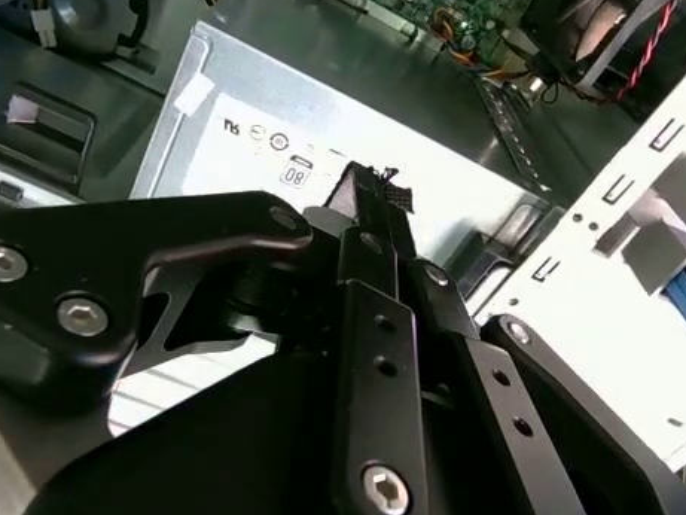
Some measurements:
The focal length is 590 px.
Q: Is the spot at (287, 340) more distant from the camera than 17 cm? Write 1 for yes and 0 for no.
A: 0
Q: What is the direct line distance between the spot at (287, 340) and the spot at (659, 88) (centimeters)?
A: It's about 14.8 cm.
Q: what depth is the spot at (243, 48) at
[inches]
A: Looks like 7.4 in.
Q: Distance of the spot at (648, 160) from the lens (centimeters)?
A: Depth: 18.8 cm.
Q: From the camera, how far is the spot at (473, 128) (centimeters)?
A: The camera is 24.3 cm from the spot at (473, 128).
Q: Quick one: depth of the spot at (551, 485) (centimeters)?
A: Looks like 7.6 cm.
